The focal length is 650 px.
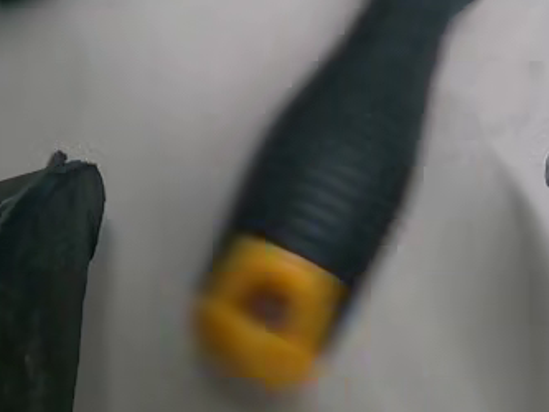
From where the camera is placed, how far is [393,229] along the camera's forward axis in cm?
10.1

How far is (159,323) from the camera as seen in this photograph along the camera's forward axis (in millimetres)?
101

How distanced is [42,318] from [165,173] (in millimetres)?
41

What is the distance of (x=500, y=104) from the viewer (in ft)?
0.37

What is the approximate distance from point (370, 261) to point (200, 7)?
60 mm

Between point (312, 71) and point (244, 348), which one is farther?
point (312, 71)

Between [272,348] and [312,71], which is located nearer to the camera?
[272,348]

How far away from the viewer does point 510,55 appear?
0.382 ft

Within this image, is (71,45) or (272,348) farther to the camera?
(71,45)

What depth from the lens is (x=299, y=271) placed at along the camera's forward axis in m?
0.09

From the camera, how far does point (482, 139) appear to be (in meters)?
0.11

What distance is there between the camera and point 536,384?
0.326 feet

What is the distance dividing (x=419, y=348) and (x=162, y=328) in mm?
39

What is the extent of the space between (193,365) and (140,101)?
47 millimetres

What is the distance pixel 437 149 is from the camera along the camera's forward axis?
11.1 centimetres

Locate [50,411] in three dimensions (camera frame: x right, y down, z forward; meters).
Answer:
(-0.025, 0.023, 0.075)

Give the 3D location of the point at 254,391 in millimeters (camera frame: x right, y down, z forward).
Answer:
(-3, 28, 100)

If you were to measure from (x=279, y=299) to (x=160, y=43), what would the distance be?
57 millimetres

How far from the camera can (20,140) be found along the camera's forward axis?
0.375ft

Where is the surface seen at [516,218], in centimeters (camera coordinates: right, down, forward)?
(3.9, 0.2, 10.7)
